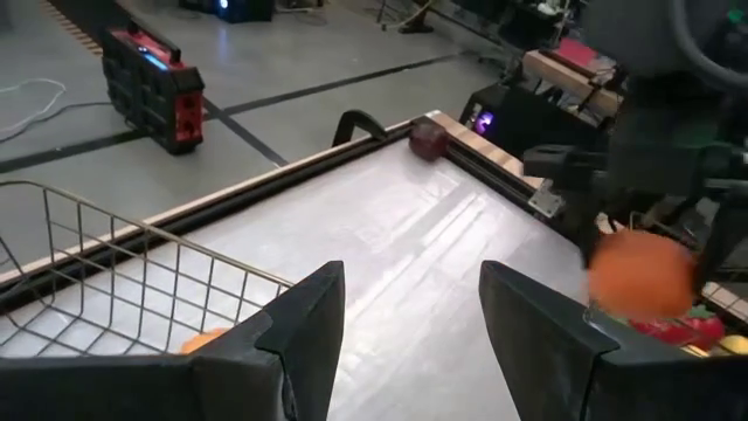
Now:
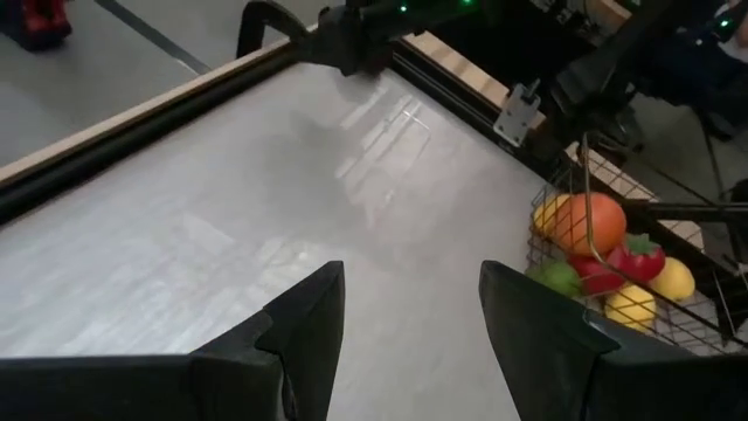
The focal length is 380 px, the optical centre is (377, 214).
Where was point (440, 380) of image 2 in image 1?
[477, 378]
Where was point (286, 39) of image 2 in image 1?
[369, 135]
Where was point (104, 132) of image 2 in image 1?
[256, 185]
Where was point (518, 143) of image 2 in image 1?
[550, 214]
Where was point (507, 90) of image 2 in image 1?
[546, 179]
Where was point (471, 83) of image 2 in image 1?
[512, 171]
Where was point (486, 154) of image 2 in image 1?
[525, 224]
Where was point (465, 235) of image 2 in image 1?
hidden
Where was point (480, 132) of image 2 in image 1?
[518, 205]
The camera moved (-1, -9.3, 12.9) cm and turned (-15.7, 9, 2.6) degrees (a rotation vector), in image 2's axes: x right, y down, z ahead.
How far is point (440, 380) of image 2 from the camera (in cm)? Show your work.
In image 1: (477, 378)
Lens distortion: small
Without the rotation = (477, 378) rotated by (15.7, -9, -2.6) degrees = (414, 259)
Disparity in y = 259 - 380 = -121 px
Pixels from centre = 259 - 214 = 45 px
Depth = (focal length · move down - pixels from centre · move ahead) / disparity = (380 · (-9.3) - 45 · 12.9) / (-121) = (-3534 - 580.5) / (-121) = -4114.5 / (-121) = 34.0 cm
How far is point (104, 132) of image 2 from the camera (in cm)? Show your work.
In image 1: (256, 185)
Lens distortion: small
Without the rotation = (256, 185) rotated by (15.7, -9, -2.6) degrees = (172, 77)
Disparity in x = 172 - 104 = 68 px
Pixels from centre = 172 - 377 = -205 px
Depth = (focal length · move right - pixels from centre · move ahead) / disparity = (380 · (-1) - (-205) · 12.9) / 68 = (-380 - (-2644.5)) / 68 = 2264.5 / 68 = 33.3 cm
